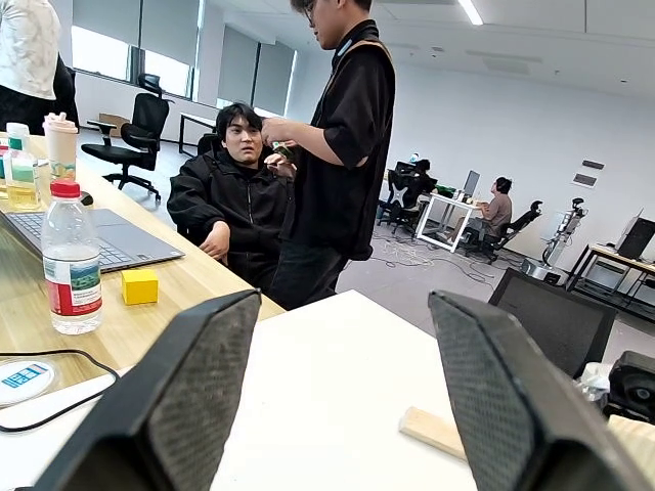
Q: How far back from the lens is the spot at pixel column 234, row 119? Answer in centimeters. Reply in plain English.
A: From the viewpoint of this photo, the spot at pixel column 234, row 119 is 125.6 cm away.
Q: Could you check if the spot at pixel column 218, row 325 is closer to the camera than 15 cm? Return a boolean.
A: true
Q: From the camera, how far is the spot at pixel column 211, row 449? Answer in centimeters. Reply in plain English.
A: From the lens, the spot at pixel column 211, row 449 is about 6.8 cm away.
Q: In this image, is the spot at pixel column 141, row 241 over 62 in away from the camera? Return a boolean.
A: false
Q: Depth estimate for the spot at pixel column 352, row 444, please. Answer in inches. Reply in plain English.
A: Seen from the camera, the spot at pixel column 352, row 444 lies at a depth of 16.2 in.
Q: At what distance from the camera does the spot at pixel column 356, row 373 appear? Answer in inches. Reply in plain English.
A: The depth of the spot at pixel column 356, row 373 is 21.2 in.
